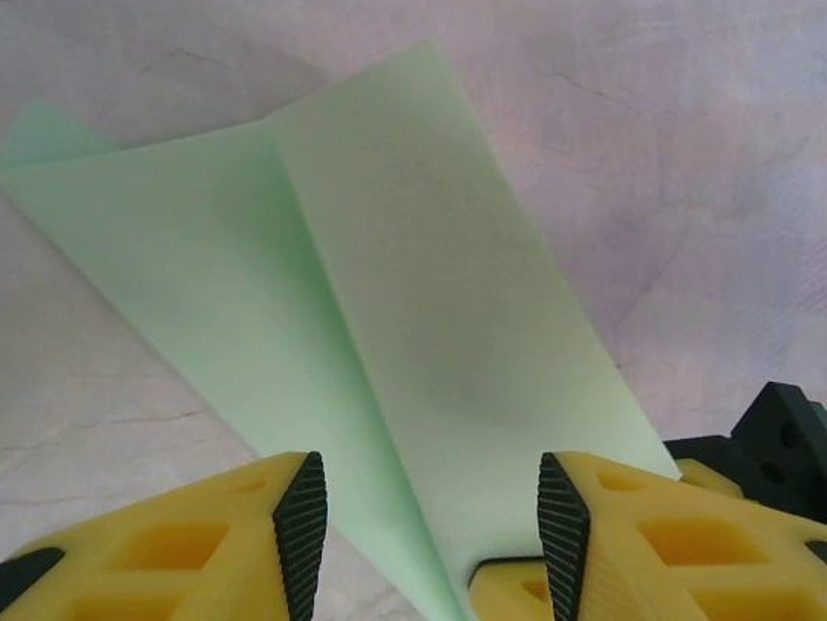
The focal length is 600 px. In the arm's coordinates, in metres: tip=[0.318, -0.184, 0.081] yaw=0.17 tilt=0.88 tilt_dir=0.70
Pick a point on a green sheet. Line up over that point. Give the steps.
Green sheet: at (334, 261)
Spot straight below the gripper: (233, 401)
Offset right in the image ≈ 0.017 m
Offset up in the image ≈ 0.032 m
Image right, in the arm's axes = (cos(yaw), sin(yaw)) = (cos(0.17), sin(0.17)) = (0.986, 0.169)
Image up, in the arm's axes = (-sin(yaw), cos(yaw)) = (-0.169, 0.986)
Move = offset right · image right + offset up · image up = 0.017 · (0.986, 0.169) + 0.032 · (-0.169, 0.986) = (0.011, 0.034) m
Target = tip + move = (0.318, -0.184) + (0.011, 0.034) = (0.329, -0.150) m
Distance to move = √(0.011² + 0.034²) = 0.036 m
Lined up before the move (within 0.02 m)? 0.036 ≥ 0.02, so no
